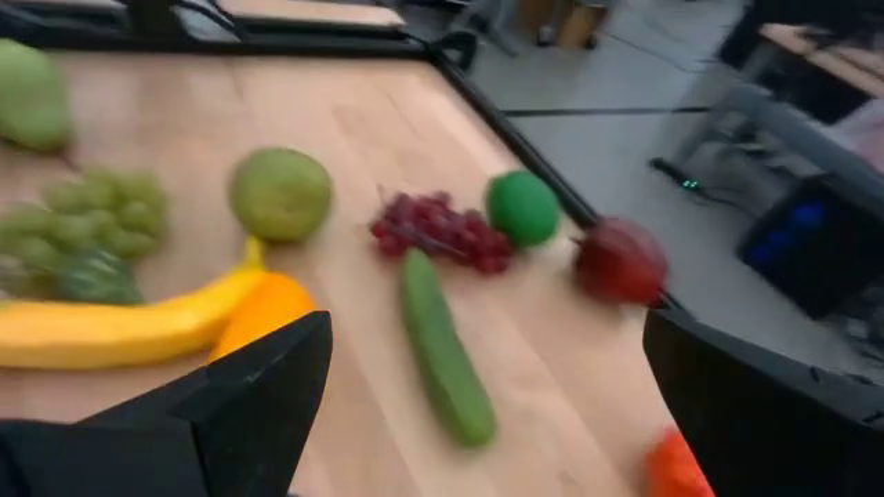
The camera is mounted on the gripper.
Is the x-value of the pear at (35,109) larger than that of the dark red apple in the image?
no
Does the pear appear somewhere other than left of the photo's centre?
no
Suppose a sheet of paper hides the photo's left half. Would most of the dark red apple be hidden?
no
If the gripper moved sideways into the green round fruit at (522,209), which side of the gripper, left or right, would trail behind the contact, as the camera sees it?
left
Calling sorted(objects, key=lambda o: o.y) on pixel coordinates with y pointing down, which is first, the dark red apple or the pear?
the pear
